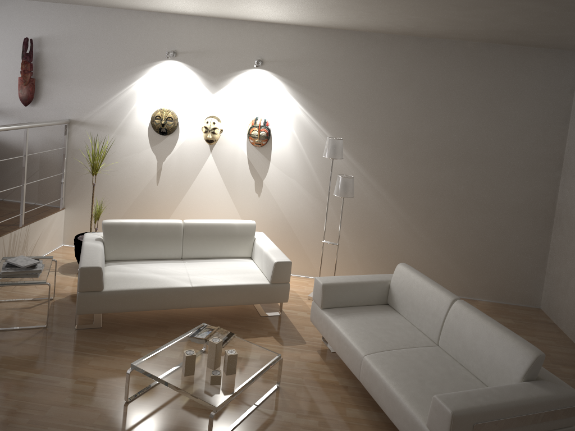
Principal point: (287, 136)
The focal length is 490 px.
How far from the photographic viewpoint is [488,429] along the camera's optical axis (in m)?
2.54

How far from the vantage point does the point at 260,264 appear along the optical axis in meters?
4.63

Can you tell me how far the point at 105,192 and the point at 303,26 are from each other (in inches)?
117

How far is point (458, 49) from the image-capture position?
17.2 ft

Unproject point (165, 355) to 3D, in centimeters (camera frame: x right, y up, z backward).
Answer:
(-81, -146, -329)

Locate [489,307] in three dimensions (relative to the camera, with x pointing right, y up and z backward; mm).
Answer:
(2169, -1832, -5268)

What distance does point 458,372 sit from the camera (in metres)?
3.17

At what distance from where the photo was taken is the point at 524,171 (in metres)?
5.29

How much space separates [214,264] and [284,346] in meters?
1.03

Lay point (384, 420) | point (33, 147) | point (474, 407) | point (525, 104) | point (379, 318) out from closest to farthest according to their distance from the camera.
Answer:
point (474, 407) < point (384, 420) < point (379, 318) < point (525, 104) < point (33, 147)

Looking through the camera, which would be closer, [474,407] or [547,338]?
[474,407]

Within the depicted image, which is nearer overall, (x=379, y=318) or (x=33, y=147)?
(x=379, y=318)

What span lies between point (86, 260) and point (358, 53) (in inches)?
132

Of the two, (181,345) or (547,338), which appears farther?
(547,338)

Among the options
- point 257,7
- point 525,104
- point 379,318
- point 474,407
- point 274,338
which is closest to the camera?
point 474,407

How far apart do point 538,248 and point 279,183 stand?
114 inches

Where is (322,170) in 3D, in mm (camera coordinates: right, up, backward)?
(391, -379, -5473)

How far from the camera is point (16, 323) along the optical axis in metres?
3.97

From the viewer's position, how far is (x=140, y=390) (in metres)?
3.27

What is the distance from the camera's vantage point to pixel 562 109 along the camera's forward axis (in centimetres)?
520

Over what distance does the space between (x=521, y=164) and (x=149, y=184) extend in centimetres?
413

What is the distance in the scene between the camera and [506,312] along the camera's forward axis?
5.18 m

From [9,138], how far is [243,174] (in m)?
2.79
